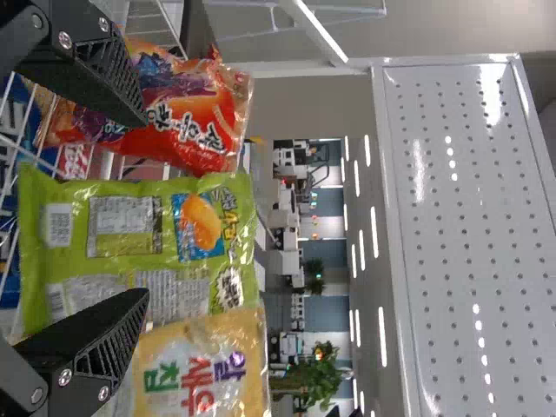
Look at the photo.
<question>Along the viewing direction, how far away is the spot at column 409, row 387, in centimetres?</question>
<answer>32.0</answer>
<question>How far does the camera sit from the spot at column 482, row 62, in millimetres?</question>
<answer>434</answer>
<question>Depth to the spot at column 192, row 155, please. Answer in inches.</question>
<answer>14.6</answer>
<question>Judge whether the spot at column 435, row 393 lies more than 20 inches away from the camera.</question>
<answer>No.</answer>
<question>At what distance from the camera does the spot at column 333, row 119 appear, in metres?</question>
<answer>2.193</answer>
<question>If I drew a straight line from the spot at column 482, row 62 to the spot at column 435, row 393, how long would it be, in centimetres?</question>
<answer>39.6</answer>
